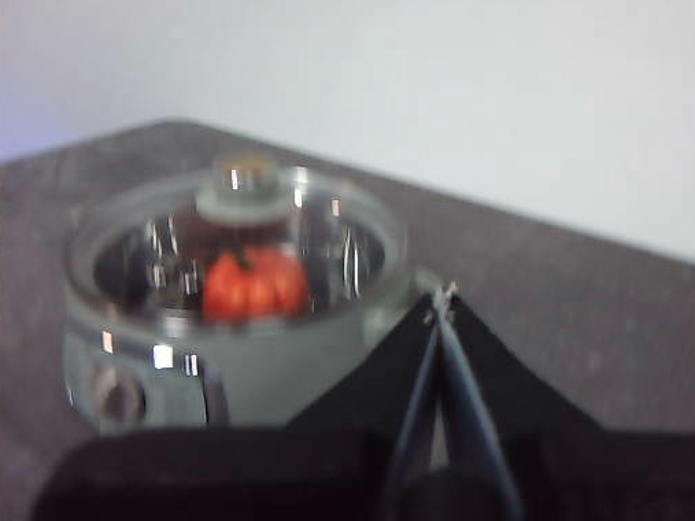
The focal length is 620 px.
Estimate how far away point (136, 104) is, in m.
1.159
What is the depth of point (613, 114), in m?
0.783
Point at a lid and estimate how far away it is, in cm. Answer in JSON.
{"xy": [306, 252], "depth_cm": 55.2}
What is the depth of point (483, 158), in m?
0.889
